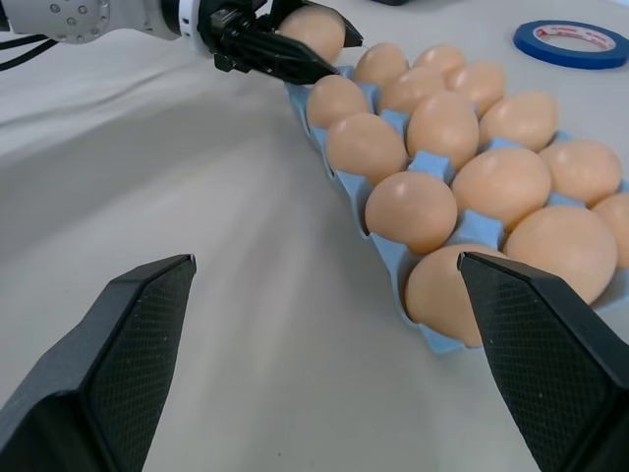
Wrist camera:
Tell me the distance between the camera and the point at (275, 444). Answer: 0.142 m.
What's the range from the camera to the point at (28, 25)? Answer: 0.248 m.
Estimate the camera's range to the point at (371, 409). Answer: I'd say 0.151 m.
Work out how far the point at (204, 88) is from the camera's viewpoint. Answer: Estimated at 0.348 m.
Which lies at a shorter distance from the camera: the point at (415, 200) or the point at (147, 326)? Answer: The closer one is the point at (147, 326).
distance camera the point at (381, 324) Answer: Roughly 0.180 m from the viewpoint.
